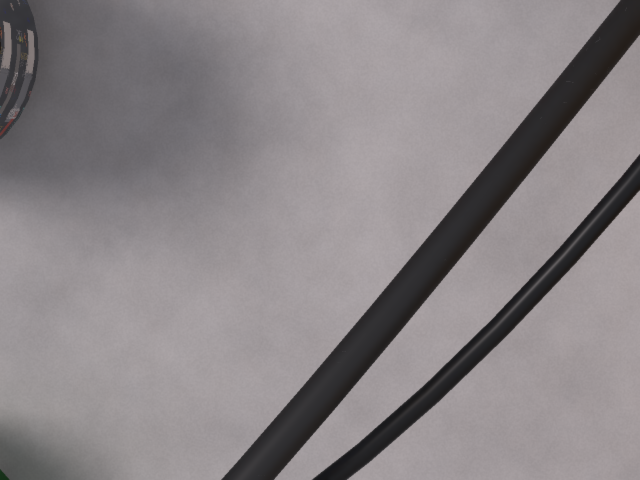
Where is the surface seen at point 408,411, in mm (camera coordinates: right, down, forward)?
(23, 45, 569)

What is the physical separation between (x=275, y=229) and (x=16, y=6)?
0.400ft

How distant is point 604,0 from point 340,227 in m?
0.122

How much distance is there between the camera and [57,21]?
29.94 inches

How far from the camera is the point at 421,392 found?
567 mm

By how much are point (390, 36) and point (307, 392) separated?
0.229 m

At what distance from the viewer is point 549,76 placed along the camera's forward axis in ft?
2.498

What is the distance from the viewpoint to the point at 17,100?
730 millimetres

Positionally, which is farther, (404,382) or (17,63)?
(404,382)

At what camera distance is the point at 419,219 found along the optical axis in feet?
2.506

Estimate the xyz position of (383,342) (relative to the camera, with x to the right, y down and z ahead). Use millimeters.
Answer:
(17, 27, 566)

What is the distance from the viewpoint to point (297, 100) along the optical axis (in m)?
0.762

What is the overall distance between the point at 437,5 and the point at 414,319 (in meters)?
0.111

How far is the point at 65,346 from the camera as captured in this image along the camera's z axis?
2.513 feet

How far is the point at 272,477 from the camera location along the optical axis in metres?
0.560

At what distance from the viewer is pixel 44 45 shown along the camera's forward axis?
761mm

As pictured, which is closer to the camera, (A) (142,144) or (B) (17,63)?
(B) (17,63)

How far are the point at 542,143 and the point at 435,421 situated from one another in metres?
0.205

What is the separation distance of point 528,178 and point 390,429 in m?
0.212

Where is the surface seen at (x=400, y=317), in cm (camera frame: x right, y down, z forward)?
(2.1, 2.0, 56.7)
